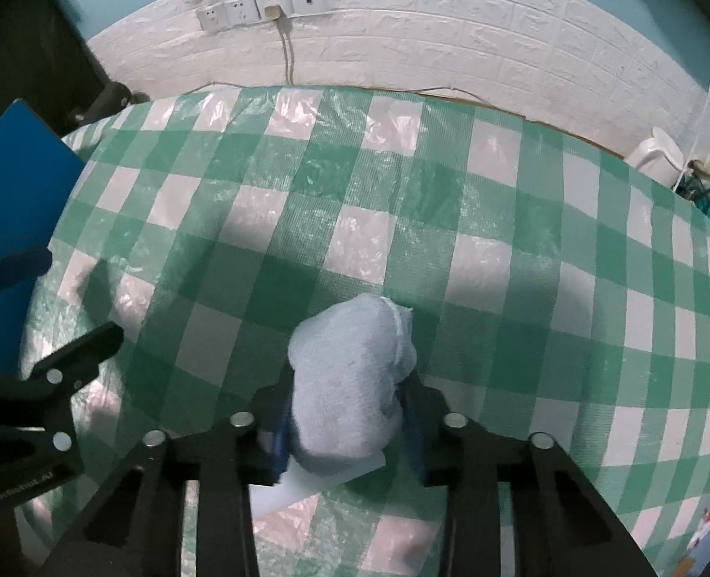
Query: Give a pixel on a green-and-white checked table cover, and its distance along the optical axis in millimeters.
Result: column 457, row 209, 142 millimetres
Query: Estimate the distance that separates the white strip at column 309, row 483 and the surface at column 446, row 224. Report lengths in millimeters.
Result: 132 millimetres.
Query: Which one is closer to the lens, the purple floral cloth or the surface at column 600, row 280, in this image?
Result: I'd need a view that shows the purple floral cloth, and this one doesn't.
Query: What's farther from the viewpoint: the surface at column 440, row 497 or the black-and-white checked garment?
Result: I don't see the black-and-white checked garment anywhere in the frame.
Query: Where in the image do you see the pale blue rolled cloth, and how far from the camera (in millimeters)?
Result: column 350, row 382, 83 millimetres
